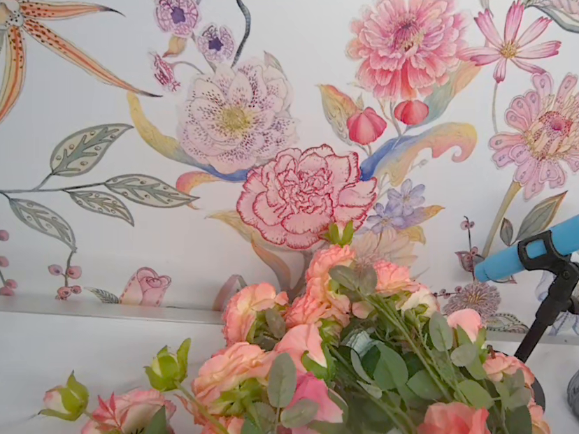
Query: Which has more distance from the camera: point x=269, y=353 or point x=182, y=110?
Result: point x=182, y=110
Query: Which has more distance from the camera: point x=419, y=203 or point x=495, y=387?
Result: point x=419, y=203
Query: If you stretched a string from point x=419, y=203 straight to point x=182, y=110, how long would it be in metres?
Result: 0.287 m
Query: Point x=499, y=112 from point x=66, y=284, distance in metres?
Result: 0.531 m
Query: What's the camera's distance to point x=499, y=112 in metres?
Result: 0.521 m
